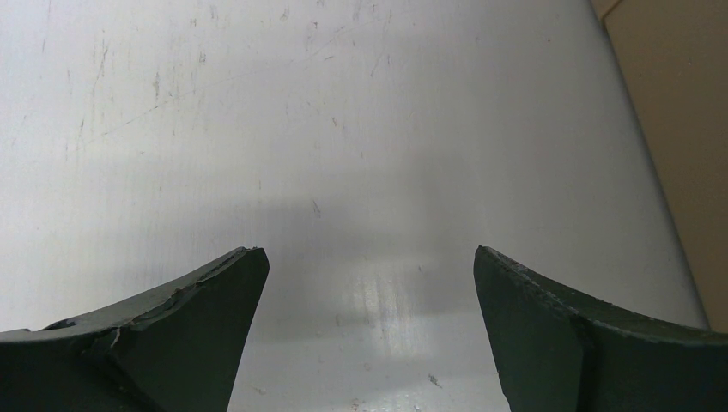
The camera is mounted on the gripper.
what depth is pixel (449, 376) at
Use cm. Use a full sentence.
Measured from the camera, pixel (449, 376) is 19.1 cm away.

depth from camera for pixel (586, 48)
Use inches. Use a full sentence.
From where the picture was taken, pixel (586, 48) is about 10.3 in away.

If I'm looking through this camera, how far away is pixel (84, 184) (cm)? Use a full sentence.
Relative to the camera, pixel (84, 184) sits at a depth of 20.0 cm.

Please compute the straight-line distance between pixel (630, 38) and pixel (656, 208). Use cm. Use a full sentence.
A string stretched from pixel (630, 38) to pixel (656, 208) would measure 11.4 cm.

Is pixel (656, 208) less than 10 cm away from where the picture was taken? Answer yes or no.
No

